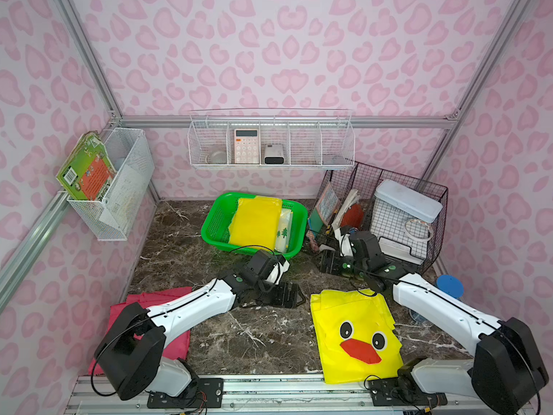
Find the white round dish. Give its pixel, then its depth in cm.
(218, 157), 94.5 cm
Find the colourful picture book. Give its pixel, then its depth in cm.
(327, 204), 110.5 cm
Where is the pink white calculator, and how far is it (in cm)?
(247, 141), 95.4 cm
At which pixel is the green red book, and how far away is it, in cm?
(89, 171), 73.8 cm
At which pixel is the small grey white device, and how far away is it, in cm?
(273, 154), 94.4 cm
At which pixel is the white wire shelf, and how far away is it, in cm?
(233, 138), 94.8 cm
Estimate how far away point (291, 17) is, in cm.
76.3
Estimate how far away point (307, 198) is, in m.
1.239
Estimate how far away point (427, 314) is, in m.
0.525
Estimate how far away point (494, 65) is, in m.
0.813
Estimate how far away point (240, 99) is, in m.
0.932
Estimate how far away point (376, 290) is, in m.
0.614
